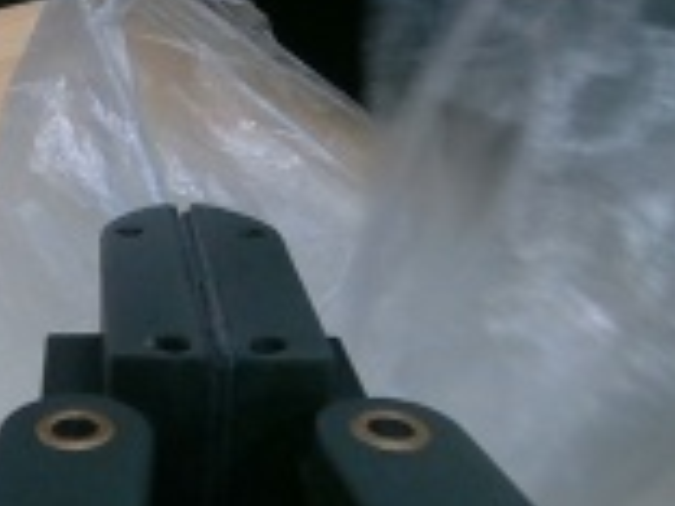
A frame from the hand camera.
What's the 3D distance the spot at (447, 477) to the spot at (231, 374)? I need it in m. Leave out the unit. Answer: 0.022
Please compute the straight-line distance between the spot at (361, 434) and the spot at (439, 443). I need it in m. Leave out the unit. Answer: 0.006
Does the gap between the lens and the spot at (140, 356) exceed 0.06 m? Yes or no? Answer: Yes
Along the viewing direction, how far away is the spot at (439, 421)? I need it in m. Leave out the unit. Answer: 0.081
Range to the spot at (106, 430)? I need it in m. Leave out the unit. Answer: 0.074
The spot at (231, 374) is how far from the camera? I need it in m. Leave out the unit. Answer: 0.084
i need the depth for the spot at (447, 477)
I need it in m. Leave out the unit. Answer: 0.073
